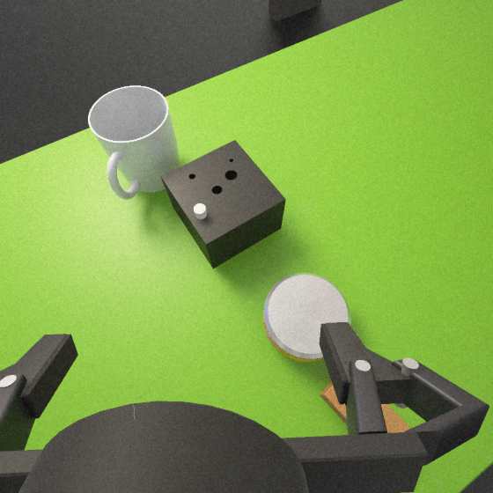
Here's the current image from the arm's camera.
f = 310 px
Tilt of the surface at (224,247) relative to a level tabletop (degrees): 90 deg
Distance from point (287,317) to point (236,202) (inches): 5 in
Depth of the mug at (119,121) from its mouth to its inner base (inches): 4 in
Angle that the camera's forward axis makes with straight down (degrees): 26 deg
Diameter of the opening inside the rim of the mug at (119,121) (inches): 3 in
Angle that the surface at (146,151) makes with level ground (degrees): 88 deg
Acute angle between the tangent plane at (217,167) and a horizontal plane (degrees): 0 deg
